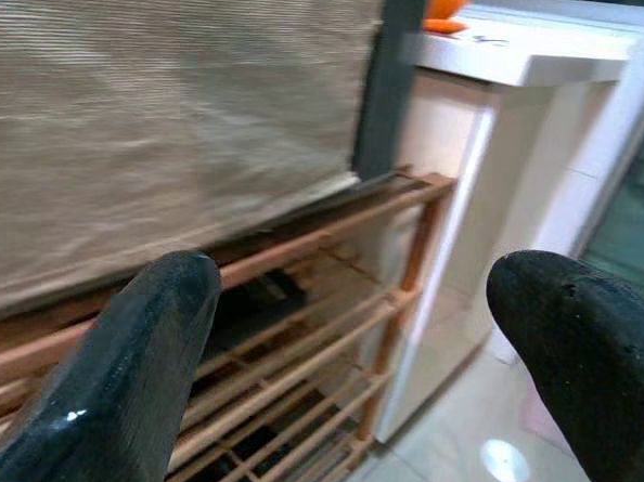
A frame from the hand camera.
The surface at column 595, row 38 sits 87.1cm from the camera.
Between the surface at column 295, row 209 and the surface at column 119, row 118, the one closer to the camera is the surface at column 119, row 118.
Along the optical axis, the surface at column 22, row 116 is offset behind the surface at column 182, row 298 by 11.7cm.
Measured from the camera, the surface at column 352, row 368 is 75.9cm away.
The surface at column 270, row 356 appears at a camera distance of 50.2cm.
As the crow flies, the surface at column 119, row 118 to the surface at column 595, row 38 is 97.9cm.
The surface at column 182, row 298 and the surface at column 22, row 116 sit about 17.5cm from each other.
